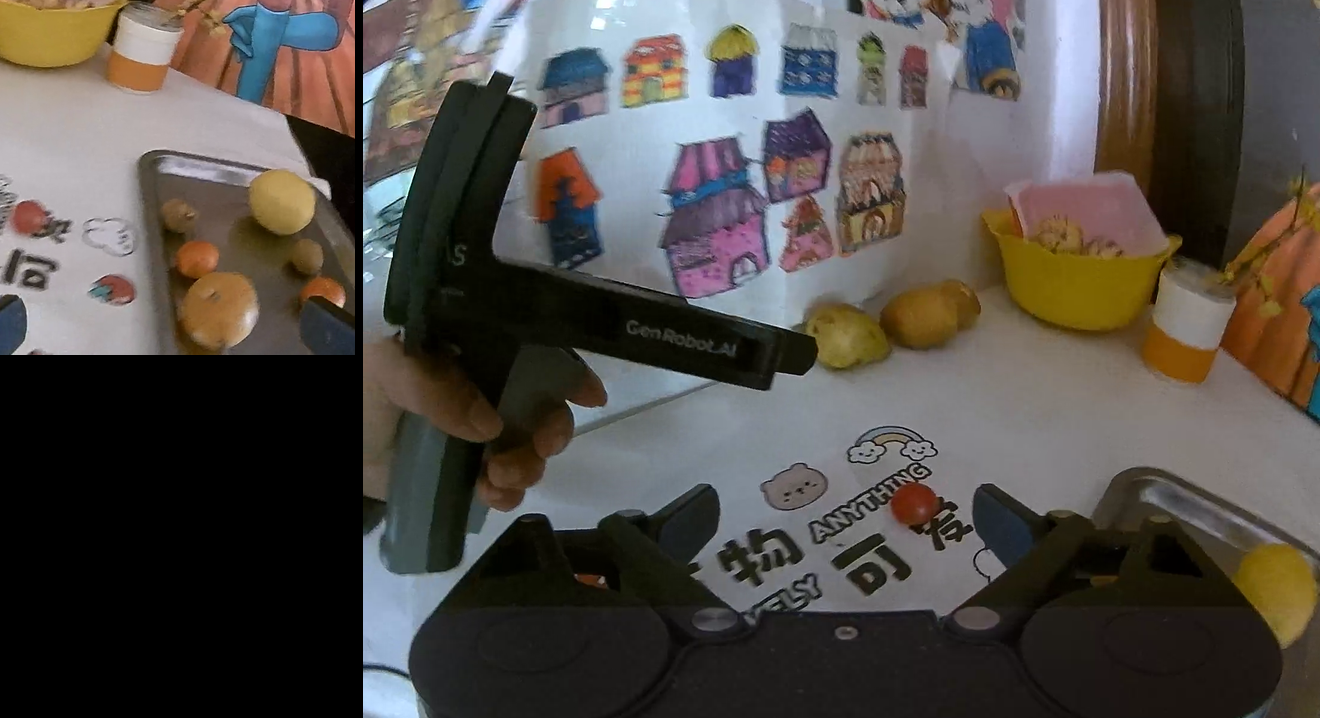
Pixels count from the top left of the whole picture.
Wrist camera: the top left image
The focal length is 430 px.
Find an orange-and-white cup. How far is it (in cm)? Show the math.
Pixel: (143, 49)
Edge pixels: (113, 40), (172, 56)
Size in the image = √((172 − 113)² + (56 − 40)²) = 61 px
Actual size ≈ 7.8 cm
Distance from the camera = focal length × actual size ÷ size in the image = 430 × 7.8 ÷ 61 = 55.0 cm
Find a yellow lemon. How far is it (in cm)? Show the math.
Pixel: (281, 202)
Edge pixels: (248, 202), (315, 202)
Size in the image = 315 − 248 = 67 px
Actual size ≈ 5.9 cm
Distance from the camera = focal length × actual size ÷ size in the image = 430 × 5.9 ÷ 67 = 37.9 cm
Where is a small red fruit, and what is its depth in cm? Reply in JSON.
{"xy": [28, 215], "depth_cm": 28.5}
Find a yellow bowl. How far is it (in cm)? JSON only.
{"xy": [50, 26], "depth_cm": 44.8}
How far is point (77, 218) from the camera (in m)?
0.319
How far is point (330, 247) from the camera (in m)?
0.380
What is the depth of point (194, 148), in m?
0.467
